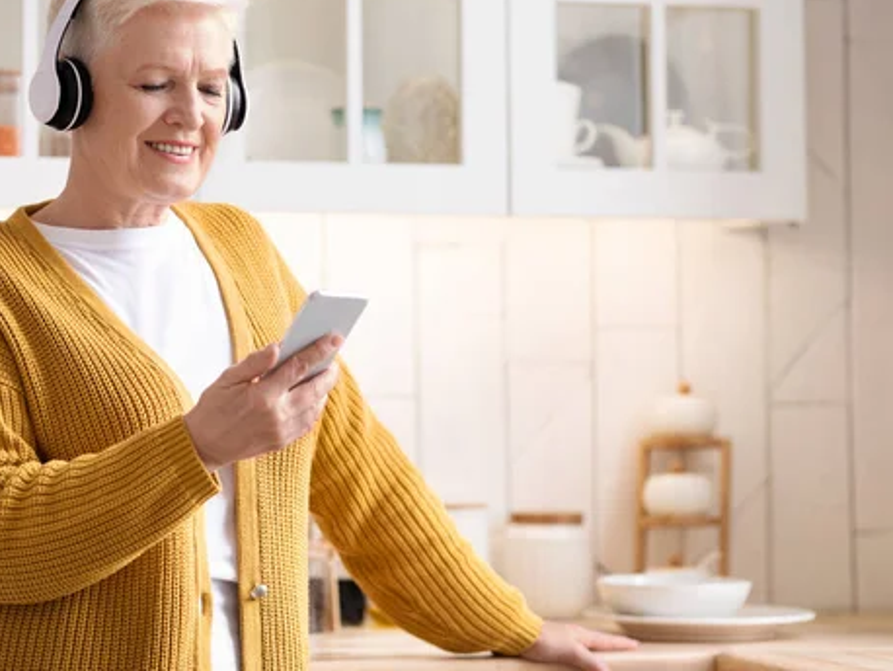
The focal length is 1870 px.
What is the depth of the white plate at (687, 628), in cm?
247.3
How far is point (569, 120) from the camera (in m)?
2.77
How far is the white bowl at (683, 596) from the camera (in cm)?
250.0
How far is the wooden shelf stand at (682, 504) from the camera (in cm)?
301.6
